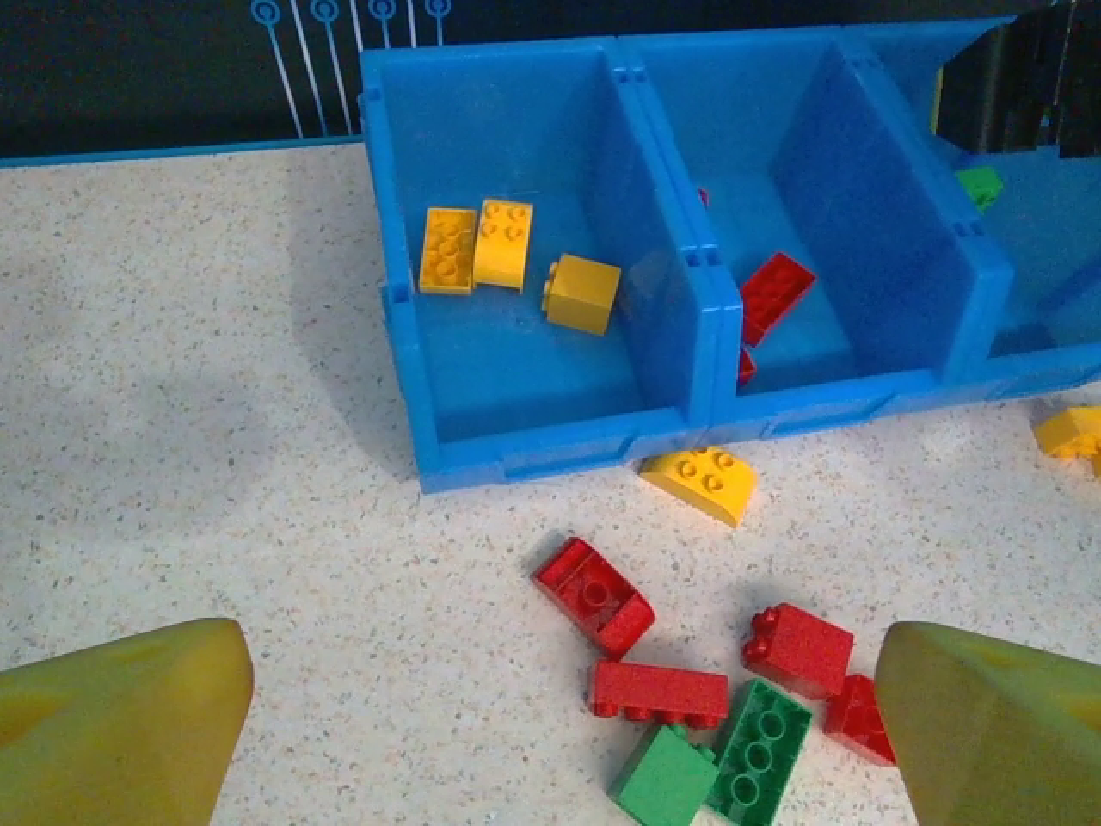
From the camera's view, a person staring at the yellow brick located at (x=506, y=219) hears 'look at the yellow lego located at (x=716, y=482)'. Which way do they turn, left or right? right
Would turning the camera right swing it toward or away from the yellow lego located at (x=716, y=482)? toward
